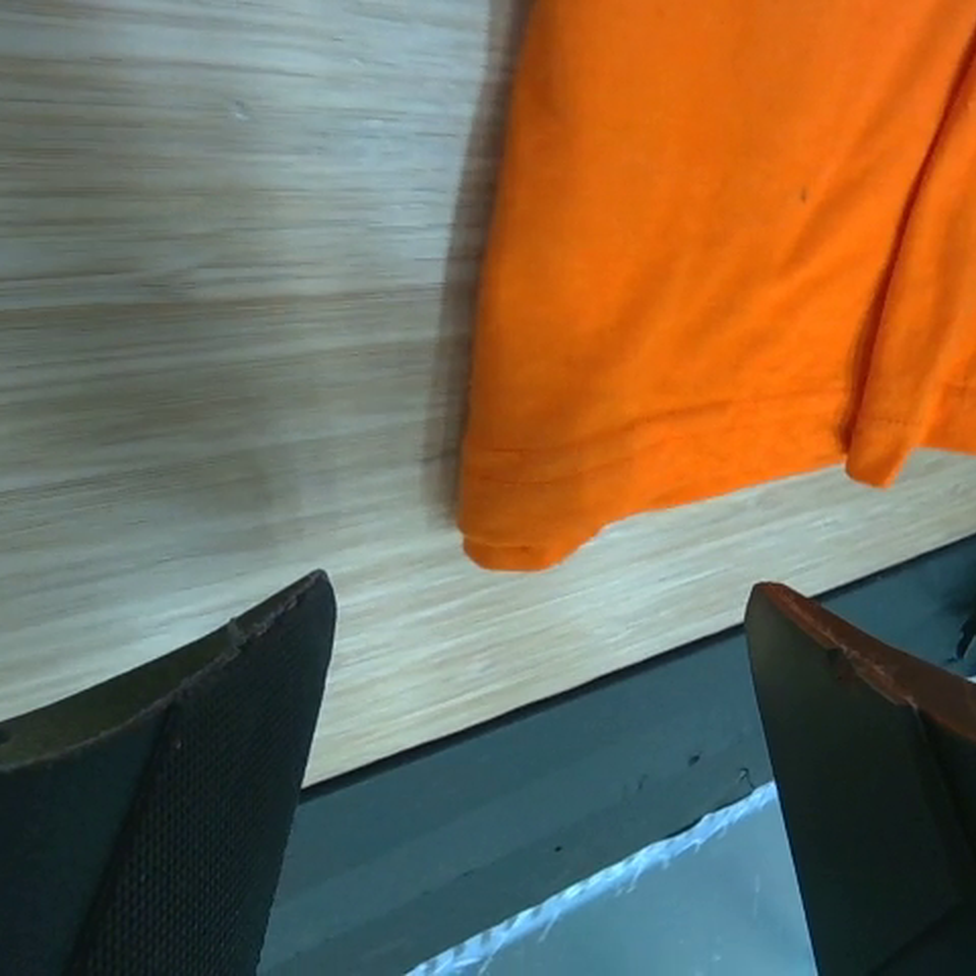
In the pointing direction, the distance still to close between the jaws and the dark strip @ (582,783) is 1.6 cm.
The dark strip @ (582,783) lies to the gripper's right.
